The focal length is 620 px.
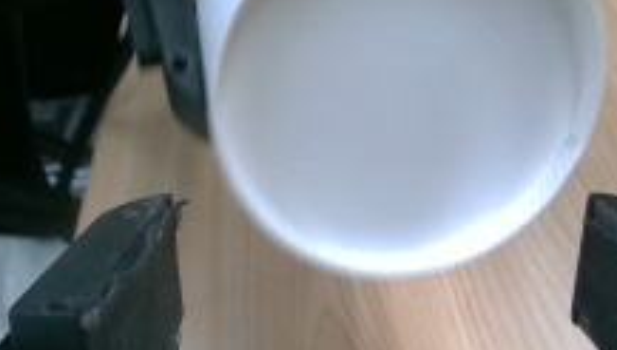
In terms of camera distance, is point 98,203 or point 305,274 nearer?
point 305,274

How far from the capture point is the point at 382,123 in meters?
0.09

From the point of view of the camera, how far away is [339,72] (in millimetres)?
86

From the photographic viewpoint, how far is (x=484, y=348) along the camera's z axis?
0.23 meters

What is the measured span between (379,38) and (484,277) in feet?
0.63

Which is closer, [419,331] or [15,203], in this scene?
[419,331]

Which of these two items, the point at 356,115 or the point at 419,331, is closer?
the point at 356,115

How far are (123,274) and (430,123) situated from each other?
1.86 inches

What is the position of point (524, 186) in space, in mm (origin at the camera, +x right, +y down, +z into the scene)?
(34, 2, 95)

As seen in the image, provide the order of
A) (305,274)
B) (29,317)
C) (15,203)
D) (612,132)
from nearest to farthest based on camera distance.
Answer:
(29,317)
(305,274)
(612,132)
(15,203)

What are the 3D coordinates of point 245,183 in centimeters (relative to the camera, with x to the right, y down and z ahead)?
(-0.9, 0.1, 8.9)

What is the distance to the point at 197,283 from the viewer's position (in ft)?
0.93

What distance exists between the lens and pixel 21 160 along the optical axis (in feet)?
1.10

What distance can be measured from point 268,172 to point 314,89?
0.01 m

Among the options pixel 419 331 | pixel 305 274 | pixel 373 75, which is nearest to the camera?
pixel 373 75

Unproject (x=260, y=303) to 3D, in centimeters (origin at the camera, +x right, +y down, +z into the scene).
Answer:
(-2.1, 5.6, 26.8)

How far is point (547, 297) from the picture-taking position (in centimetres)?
24.2

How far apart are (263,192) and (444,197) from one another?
28mm

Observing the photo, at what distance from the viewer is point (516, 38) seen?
8.5 cm

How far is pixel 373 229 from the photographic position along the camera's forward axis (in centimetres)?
9.5

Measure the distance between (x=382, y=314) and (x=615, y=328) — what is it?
0.17m

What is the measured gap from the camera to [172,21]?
130mm

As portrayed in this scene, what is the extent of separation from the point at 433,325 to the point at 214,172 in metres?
0.15
